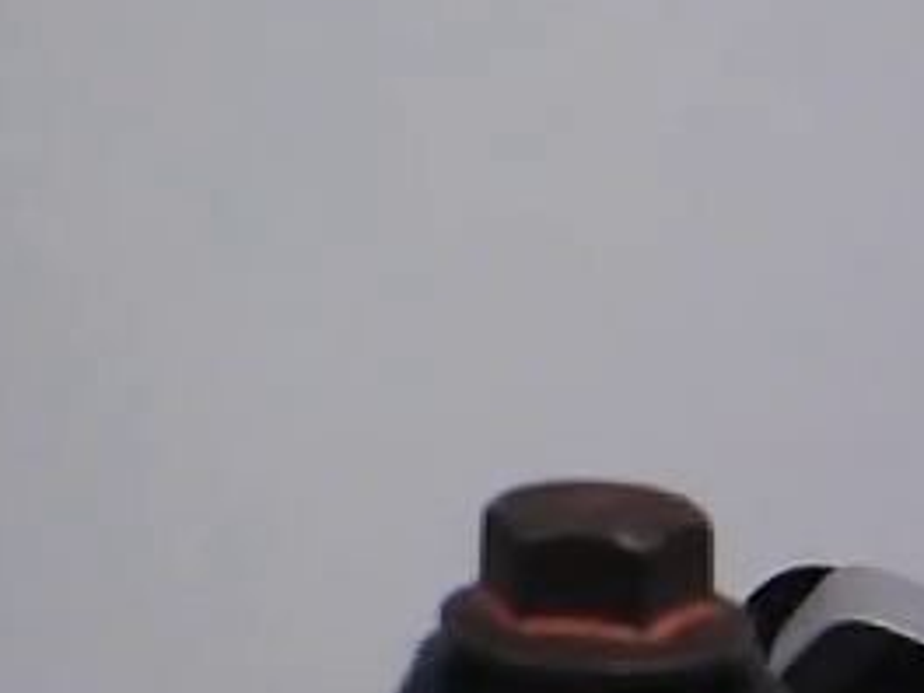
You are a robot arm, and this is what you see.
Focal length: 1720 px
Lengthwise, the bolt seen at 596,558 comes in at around 0.6 inches.
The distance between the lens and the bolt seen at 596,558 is 4.3 inches.
